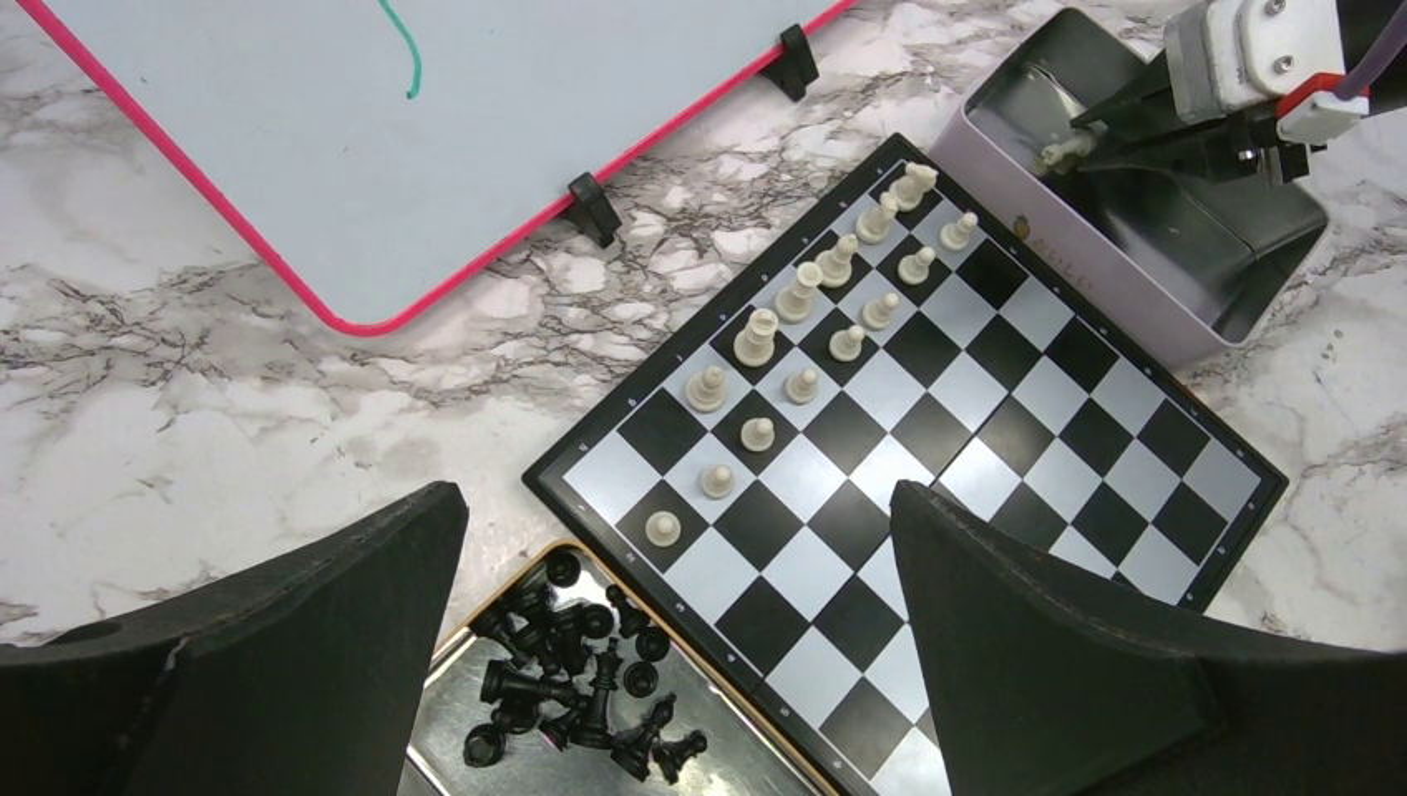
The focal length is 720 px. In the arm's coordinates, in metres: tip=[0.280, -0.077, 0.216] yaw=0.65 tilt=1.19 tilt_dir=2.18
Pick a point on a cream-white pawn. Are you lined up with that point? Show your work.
Cream-white pawn: pixel (954, 236)
Going straight down, the gripper lands at: (644, 576)
Offset right in the picture ≈ 0.160 m
Offset up in the picture ≈ 0.177 m
Picture right, in the arm's axes = (cos(yaw), sin(yaw)) = (cos(0.65), sin(0.65)) = (0.796, 0.605)
Picture up, in the arm's axes = (-sin(yaw), cos(yaw)) = (-0.605, 0.796)
Move = offset right · picture right + offset up · picture up = 0.160 · (0.796, 0.605) + 0.177 · (-0.605, 0.796) = (0.020, 0.238) m
New position = tip + move = (0.280, -0.077) + (0.020, 0.238) = (0.300, 0.161) m
Length of the move = √(0.020² + 0.238²) = 0.239 m
Lined up (within 0.02 m)? 0.239 ≥ 0.02, so no
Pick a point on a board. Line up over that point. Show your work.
Board: pixel (999, 402)
Going straight down, the gripper lands at: (644, 576)
Offset right in the picture ≈ 0.179 m
Offset up in the picture ≈ 0.089 m
Picture right, in the arm's axes = (cos(yaw), sin(yaw)) = (cos(0.65), sin(0.65)) = (0.796, 0.605)
Picture up, in the arm's axes = (-sin(yaw), cos(yaw)) = (-0.605, 0.796)
Move = offset right · picture right + offset up · picture up = 0.179 · (0.796, 0.605) + 0.089 · (-0.605, 0.796) = (0.089, 0.179) m
New position = tip + move = (0.280, -0.077) + (0.089, 0.179) = (0.369, 0.102) m
Length of the move = √(0.089² + 0.179²) = 0.200 m
Lined up before the move (within 0.02 m)? 0.200 ≥ 0.02, so no
